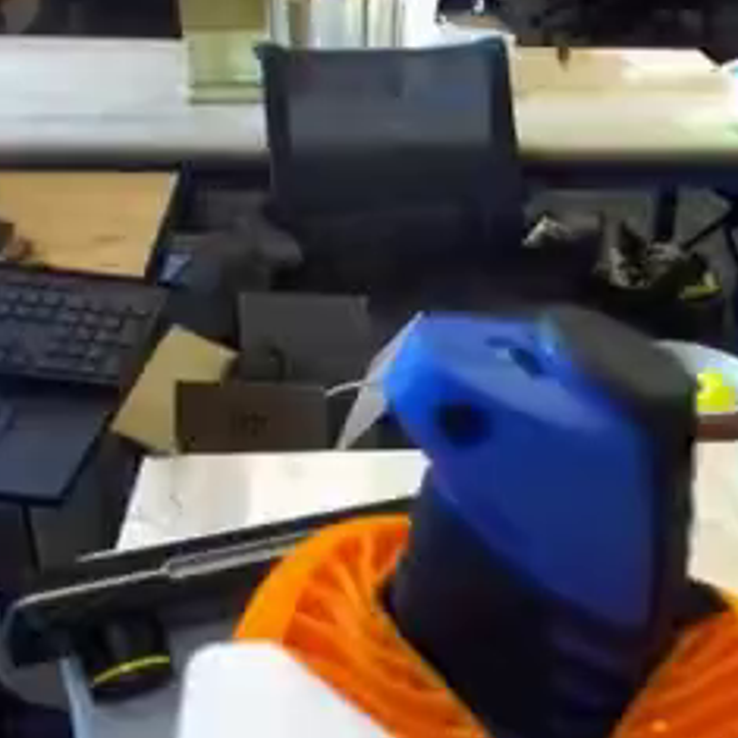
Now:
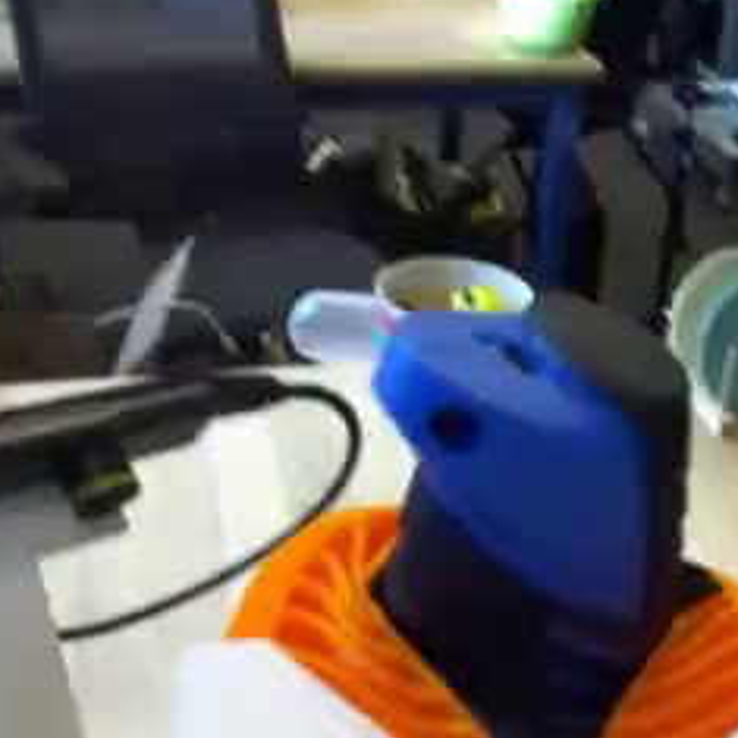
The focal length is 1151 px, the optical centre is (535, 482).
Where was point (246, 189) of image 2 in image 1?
[468, 265]
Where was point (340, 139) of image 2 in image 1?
[559, 218]
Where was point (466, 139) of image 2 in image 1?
[680, 219]
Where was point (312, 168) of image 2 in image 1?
[529, 245]
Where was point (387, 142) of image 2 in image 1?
[606, 221]
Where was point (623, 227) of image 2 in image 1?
out of view
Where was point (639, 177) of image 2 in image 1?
out of view
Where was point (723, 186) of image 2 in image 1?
out of view
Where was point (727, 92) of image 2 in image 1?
out of view
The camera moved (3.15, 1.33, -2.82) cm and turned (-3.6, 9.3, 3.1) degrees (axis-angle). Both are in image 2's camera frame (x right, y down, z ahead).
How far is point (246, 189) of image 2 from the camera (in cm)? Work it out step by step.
Same point in image 1: (468, 265)
Lens distortion: small
With the camera's turn undone = (468, 265) rotated by (3.6, -9.3, -3.1) degrees = (261, 192)
Disparity in x = 261 - 246 = 15 px
Pixels from centre = 261 - 535 = -274 px
Depth = (focal length * move right - pixels from centre * move ahead) / disparity = (1151 * 3.15 - (-274) * (-2.82)) / 15 = (3625.65 - 772.68) / 15 = 2852.97 / 15 = 190.2 cm
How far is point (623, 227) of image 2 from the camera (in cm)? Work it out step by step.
Same point in image 1: out of view, so can't triangulate
Estimated depth ≈ 307.9 cm
